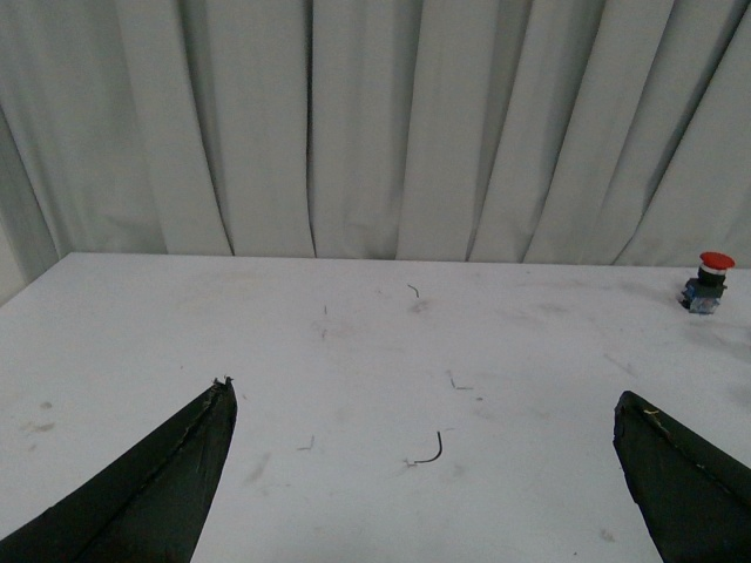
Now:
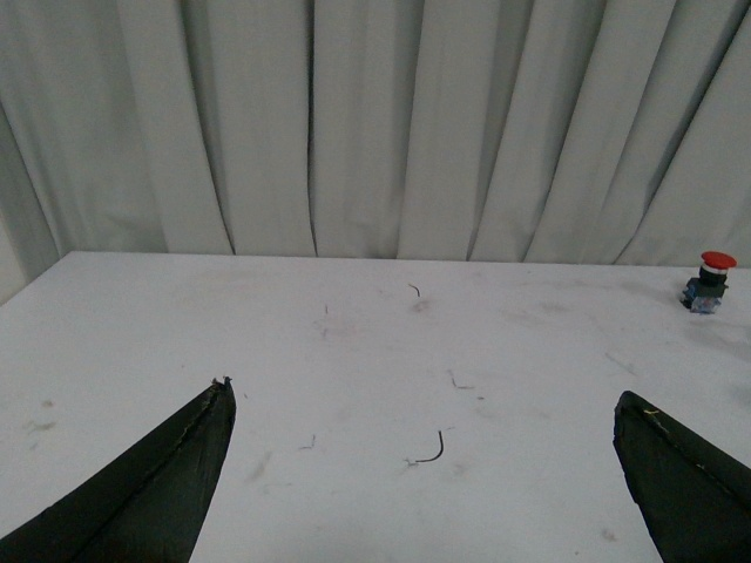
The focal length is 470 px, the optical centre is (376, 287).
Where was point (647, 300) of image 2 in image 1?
[646, 301]
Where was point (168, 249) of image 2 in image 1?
[167, 250]
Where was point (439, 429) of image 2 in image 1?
[438, 430]
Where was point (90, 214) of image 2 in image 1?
[89, 215]
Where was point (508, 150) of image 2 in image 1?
[507, 151]
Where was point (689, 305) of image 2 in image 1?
[688, 306]
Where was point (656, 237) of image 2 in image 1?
[655, 237]
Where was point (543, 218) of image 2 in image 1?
[542, 219]
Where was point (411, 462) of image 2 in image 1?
[410, 463]
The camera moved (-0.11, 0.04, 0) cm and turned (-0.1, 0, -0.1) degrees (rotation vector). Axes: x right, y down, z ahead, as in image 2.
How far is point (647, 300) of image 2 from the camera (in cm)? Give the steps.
Same point in image 1: (646, 301)
Lens distortion: small
Corrected for the turn = (646, 301) rotated by (0.1, 0, 0.1) degrees = (646, 301)
Disparity in x = 646 - 647 = -1 px, too small to triangulate
Depth: about 63.1 cm
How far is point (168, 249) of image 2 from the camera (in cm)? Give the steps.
Same point in image 1: (167, 250)
Lens distortion: small
Corrected for the turn = (167, 250) rotated by (0.1, 0, 0.1) degrees = (167, 249)
Disparity in x = 167 - 168 = -1 px, too small to triangulate
Depth: about 68.7 cm
